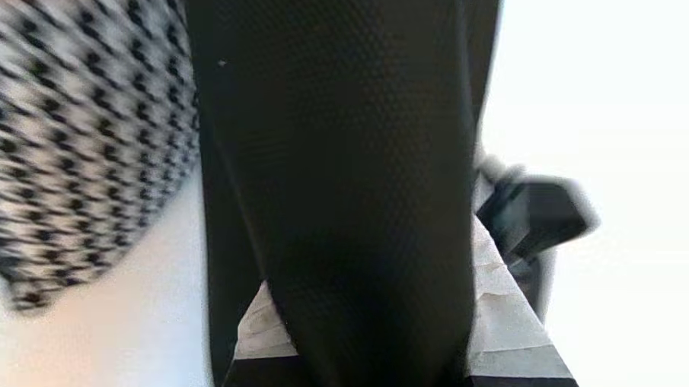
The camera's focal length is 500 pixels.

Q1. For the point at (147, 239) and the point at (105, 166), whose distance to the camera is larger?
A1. the point at (147, 239)

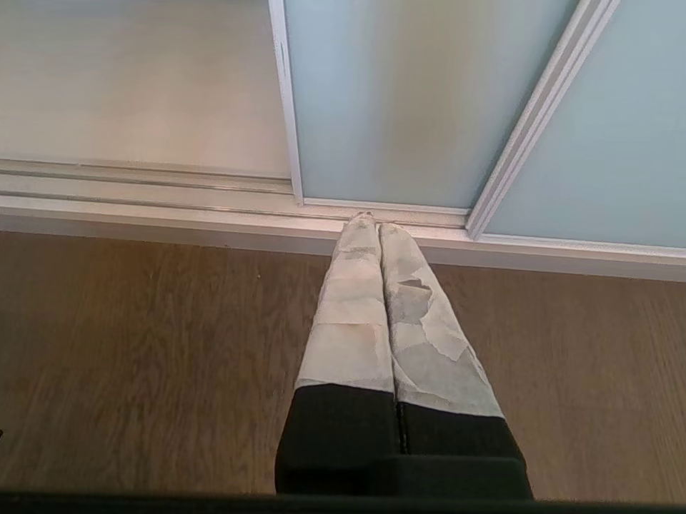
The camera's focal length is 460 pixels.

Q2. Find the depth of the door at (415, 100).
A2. 20.7 inches

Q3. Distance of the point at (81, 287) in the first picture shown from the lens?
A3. 13.0 inches

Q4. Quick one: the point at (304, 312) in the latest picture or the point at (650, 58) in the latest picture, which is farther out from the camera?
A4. the point at (304, 312) in the latest picture

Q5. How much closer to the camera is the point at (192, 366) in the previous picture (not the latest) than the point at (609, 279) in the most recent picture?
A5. 17.8 inches

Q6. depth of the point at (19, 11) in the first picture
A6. 7.6 inches

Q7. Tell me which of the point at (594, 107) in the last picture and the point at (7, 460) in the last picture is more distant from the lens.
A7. the point at (7, 460) in the last picture

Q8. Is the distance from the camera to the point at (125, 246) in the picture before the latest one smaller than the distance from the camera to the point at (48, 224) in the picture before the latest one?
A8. no

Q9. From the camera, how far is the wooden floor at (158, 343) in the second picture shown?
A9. 27.2 inches

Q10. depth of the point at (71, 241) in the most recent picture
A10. 29.8 inches

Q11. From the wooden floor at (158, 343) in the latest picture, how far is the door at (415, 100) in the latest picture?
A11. 19.9 inches

